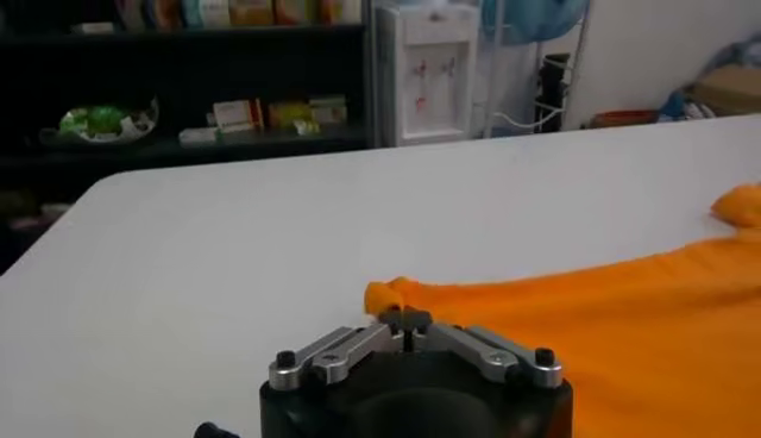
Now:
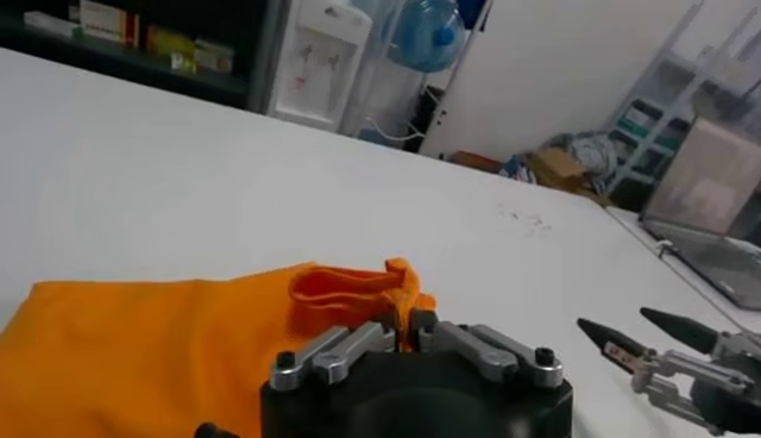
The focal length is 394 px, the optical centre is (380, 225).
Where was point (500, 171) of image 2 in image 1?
[658, 119]
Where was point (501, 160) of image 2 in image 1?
[655, 106]
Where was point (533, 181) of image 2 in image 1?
[710, 116]
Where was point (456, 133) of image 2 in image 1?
[589, 96]
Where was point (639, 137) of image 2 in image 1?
out of view
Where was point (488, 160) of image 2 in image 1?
[638, 112]
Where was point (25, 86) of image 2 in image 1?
[253, 194]
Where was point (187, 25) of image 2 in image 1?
[298, 91]
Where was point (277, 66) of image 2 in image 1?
[395, 94]
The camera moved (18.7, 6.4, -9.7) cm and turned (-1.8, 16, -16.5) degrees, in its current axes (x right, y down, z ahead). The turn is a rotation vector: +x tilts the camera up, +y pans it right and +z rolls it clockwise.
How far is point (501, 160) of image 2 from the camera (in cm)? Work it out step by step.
Match in image 1: (655, 106)
Lens distortion: small
With the camera's turn undone = (655, 106) rotated by (1.8, -16, 16.5) degrees = (537, 168)
Parallax in x = 537 - 501 = 36 px
Pixels from centre = 537 - 380 = 157 px
Depth = (focal length * move right - pixels from centre * move ahead) / parallax = (394 * 18.7 - 157 * (-9.7)) / 36 = (7367.8 - (-1522.9)) / 36 = 8890.7 / 36 = 247.0 cm
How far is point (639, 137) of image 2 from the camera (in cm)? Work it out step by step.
Match in image 1: out of view, so can't triangulate
Depth by eye ≈ 235.0 cm
